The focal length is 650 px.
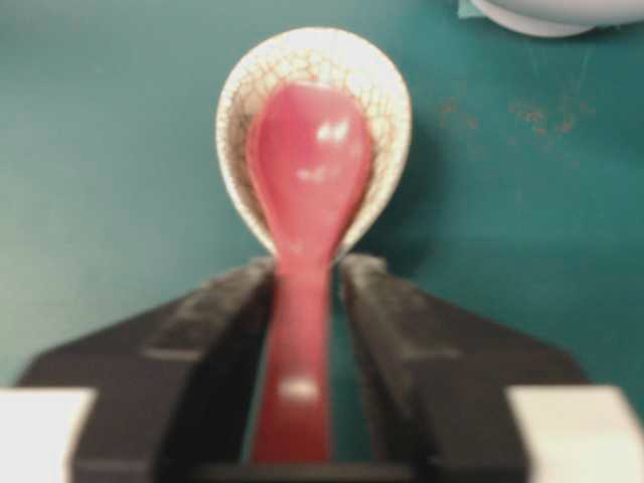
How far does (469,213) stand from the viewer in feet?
0.724

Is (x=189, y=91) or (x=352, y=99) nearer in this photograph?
(x=352, y=99)

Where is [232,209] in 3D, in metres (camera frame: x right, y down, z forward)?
(-0.029, -0.014, 0.223)

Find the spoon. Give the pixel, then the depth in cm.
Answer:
(307, 171), 19.5 cm

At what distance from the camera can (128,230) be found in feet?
0.722

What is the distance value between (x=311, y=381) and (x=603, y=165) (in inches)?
5.38

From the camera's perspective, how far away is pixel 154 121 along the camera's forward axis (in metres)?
0.241

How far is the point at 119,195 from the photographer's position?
0.227 meters

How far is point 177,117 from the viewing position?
0.242 meters

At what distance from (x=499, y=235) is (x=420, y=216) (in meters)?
0.027

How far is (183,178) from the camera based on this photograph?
229 millimetres

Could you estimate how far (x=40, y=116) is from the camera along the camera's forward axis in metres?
0.243

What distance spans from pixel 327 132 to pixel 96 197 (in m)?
0.086

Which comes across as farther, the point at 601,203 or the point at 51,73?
the point at 51,73

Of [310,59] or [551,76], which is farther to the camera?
[551,76]

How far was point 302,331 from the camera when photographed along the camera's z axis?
0.168m

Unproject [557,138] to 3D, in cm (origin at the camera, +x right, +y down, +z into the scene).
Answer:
(8.6, -4.0, 23.4)
